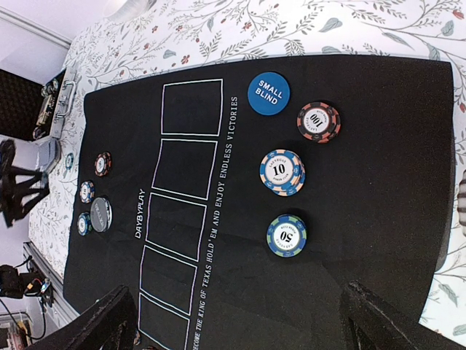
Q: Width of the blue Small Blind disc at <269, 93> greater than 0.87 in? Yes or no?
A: Yes.
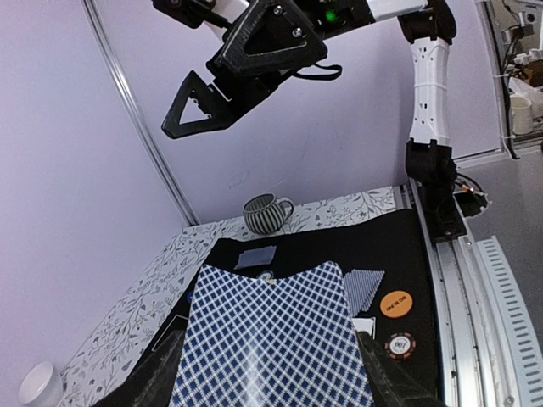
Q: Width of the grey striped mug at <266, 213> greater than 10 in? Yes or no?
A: No.
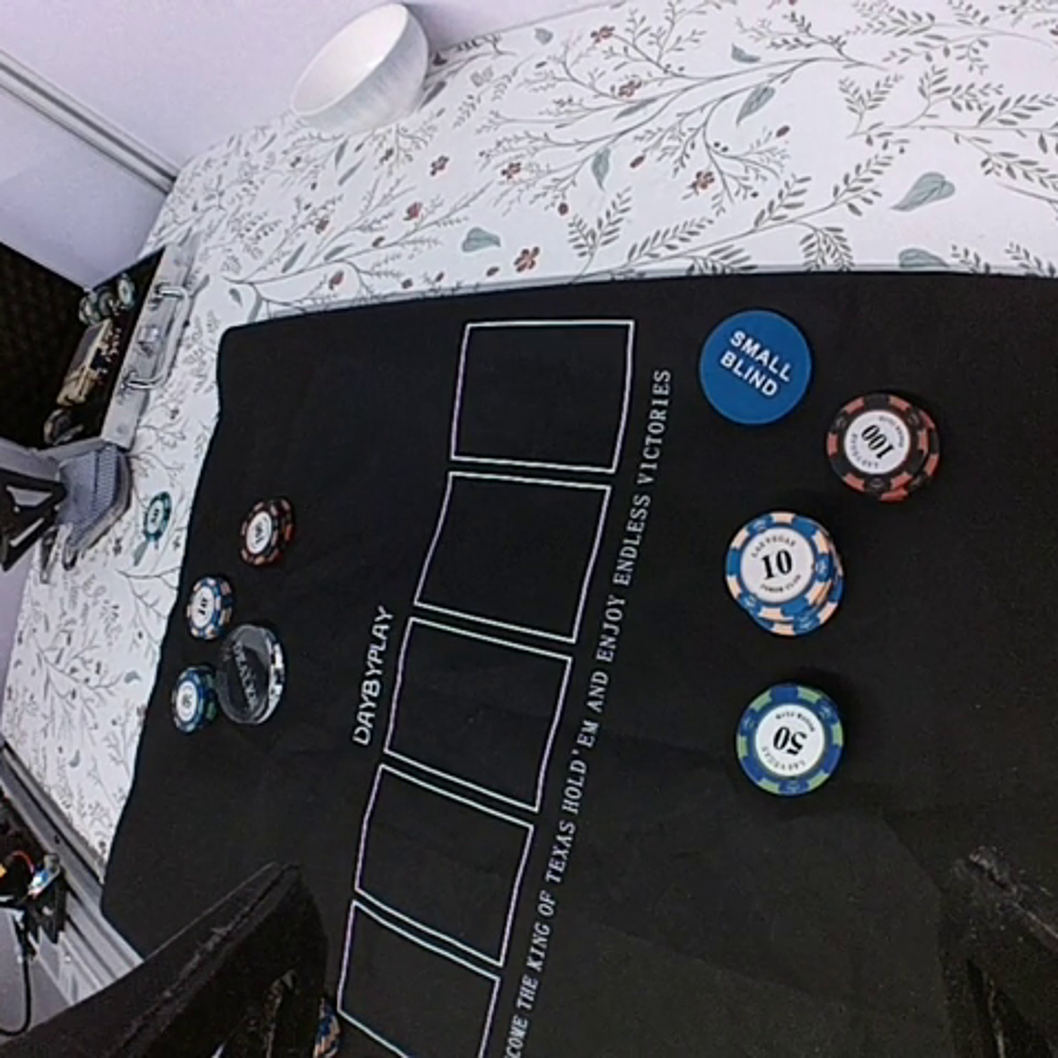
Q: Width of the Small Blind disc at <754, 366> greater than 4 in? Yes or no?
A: No.
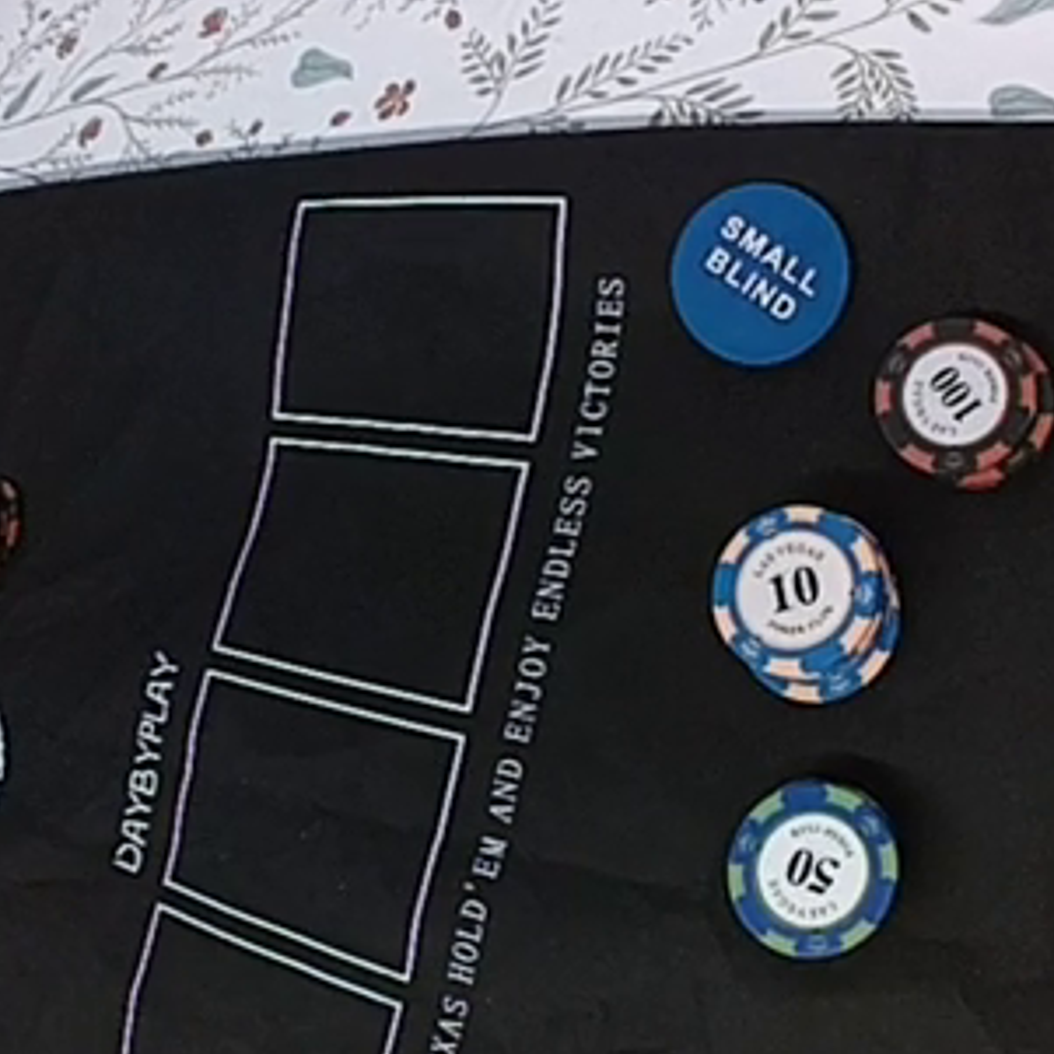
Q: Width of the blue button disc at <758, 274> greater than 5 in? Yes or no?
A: No.
